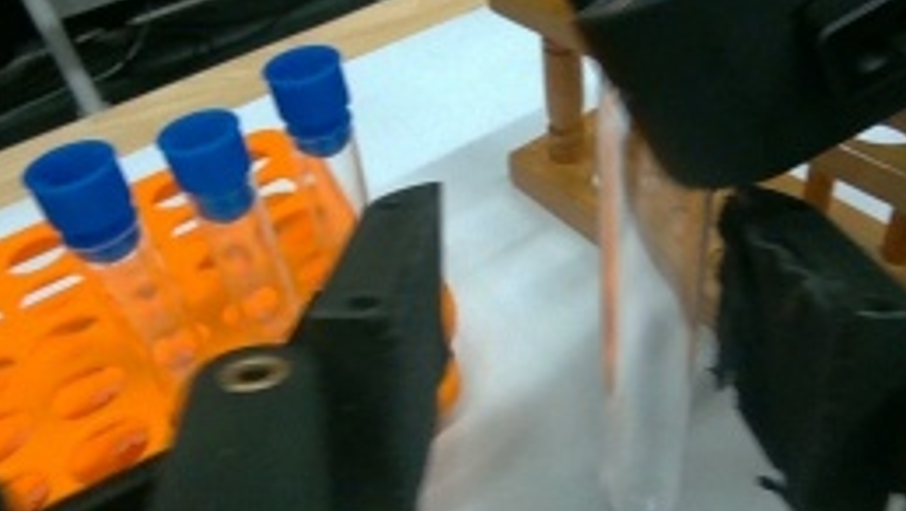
Depth to the blue cap at (x=306, y=71), please.
I'd estimate 15.4 cm.
Roughly how long would you say the blue cap at (x=306, y=71) is?
Roughly 2.2 cm at its longest.
Before the grasp: does the blue cap at (x=306, y=71) fit within a 3 cm grip aperture? Write 1 for yes and 0 for no.
1
